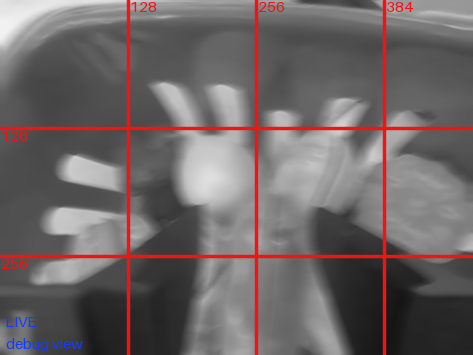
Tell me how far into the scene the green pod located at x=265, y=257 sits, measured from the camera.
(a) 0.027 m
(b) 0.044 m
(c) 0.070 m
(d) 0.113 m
d
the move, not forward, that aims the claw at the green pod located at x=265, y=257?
Right: 0.003 m; down: 0.011 m
